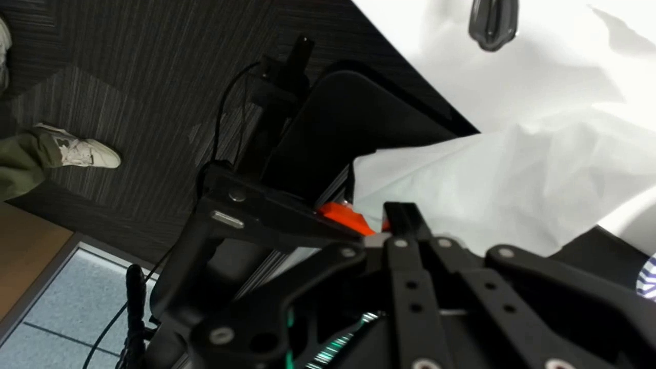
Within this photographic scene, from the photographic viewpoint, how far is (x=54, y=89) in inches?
46.99

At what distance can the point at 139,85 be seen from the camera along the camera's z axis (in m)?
1.141

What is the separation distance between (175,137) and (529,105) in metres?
1.229

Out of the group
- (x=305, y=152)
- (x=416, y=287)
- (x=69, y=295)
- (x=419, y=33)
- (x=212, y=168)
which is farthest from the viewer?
(x=69, y=295)

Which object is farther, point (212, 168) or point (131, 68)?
point (131, 68)

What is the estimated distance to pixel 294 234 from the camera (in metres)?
0.210

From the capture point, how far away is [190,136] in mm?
1248

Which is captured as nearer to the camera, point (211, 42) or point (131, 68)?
point (211, 42)

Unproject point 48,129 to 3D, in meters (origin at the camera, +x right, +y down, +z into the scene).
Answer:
(-0.952, -0.190, 1.271)

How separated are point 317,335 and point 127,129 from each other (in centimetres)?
135.7

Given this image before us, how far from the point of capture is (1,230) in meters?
1.534

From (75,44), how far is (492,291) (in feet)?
4.344

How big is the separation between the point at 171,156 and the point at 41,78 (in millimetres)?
439

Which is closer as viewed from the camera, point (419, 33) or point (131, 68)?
point (419, 33)

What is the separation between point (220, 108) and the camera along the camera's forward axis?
1.158m

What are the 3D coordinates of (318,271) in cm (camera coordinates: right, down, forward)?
(-0.4, 2.5, 11.0)

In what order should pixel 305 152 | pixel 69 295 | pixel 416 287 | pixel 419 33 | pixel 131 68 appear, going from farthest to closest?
pixel 69 295 → pixel 131 68 → pixel 305 152 → pixel 419 33 → pixel 416 287

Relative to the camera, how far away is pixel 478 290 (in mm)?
95

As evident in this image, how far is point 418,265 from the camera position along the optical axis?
11.1 centimetres

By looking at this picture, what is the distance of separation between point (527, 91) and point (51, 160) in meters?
1.447

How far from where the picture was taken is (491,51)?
0.160m

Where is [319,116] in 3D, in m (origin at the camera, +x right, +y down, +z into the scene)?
(-0.007, -0.043, 0.233)

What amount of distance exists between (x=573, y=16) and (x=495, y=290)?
0.153m
